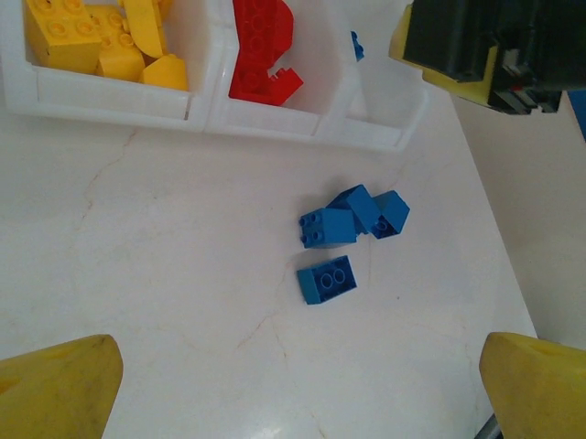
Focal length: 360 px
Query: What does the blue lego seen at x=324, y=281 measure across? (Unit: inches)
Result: 1.2in
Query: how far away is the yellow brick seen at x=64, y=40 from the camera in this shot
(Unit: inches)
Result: 8.7in
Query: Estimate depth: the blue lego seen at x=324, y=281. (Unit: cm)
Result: 32.3cm
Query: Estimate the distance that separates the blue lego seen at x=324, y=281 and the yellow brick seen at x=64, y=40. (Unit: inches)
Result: 10.2in
